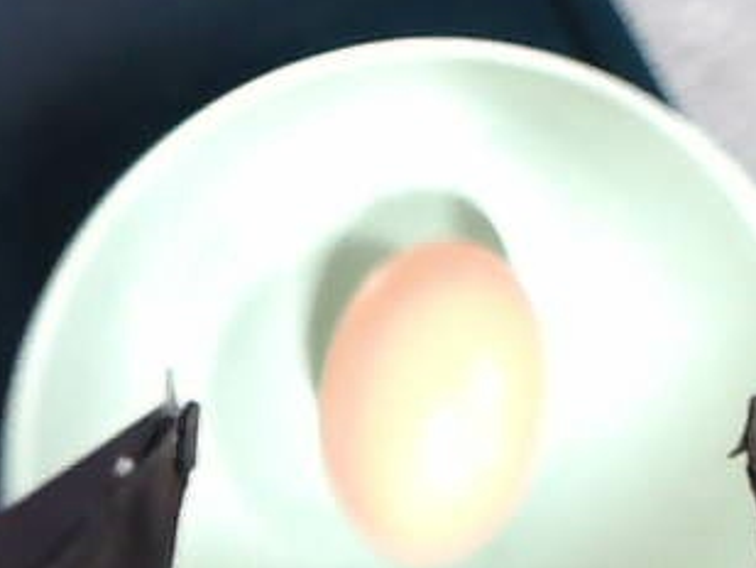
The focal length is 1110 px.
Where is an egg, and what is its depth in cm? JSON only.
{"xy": [434, 370], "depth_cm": 21.8}
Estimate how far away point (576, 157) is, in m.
0.21
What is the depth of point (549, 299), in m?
0.24
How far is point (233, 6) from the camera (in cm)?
24.1
